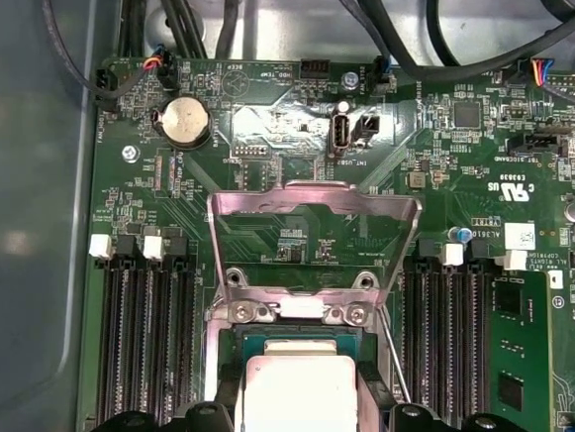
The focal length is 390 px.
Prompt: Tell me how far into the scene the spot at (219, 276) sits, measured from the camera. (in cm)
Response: 16.4 centimeters

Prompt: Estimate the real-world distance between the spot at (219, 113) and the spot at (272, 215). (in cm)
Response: 5.1 centimeters

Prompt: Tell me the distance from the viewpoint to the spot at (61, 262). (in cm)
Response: 14.9 centimeters

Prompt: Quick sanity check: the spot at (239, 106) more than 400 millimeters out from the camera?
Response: No

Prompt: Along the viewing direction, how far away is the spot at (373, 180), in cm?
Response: 17.1 centimeters

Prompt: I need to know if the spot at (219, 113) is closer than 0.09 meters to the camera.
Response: No

